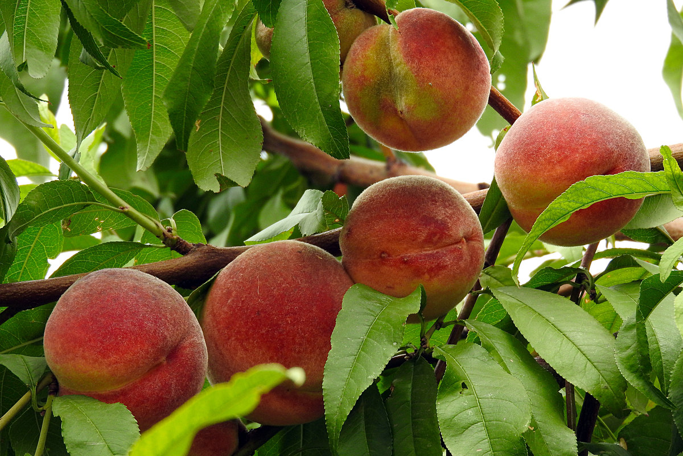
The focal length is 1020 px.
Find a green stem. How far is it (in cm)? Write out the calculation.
Position in the image: (100, 185)
Edge pixels: (24, 123), (173, 243)
Apparent span = √((173 − 24)² + (243 − 123)²) = 191 px
True span ≈ 9.7 cm
Depth = focal length × true span / apparent span = 1020 × 9.7 / 191 = 51.8 cm
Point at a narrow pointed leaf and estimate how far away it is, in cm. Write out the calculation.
Position in the image: (229, 117)
Edge pixels: (216, 191), (248, 4)
Apparent span = √((248 − 216)² + (191 − 4)²) = 190 px
True span ≈ 9.6 cm
Depth = focal length × true span / apparent span = 1020 × 9.6 / 190 = 51.5 cm
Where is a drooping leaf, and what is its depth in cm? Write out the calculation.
Position in the image: (590, 197)
Edge pixels: (515, 258), (662, 171)
Apparent span = √((662 − 515)² + (258 − 171)²) = 171 px
True span ≈ 7.5 cm
Depth = focal length × true span / apparent span = 1020 × 7.5 / 171 = 44.7 cm
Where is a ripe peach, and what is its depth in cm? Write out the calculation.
Position in the image: (276, 322)
Edge pixels: (270, 424), (280, 240)
Apparent span = √((280 − 270)² + (424 − 240)²) = 184 px
True span ≈ 8.3 cm
Depth = focal length × true span / apparent span = 1020 × 8.3 / 184 = 46.0 cm
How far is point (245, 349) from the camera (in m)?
0.456
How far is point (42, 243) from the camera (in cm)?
54.4
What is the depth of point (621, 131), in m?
0.480
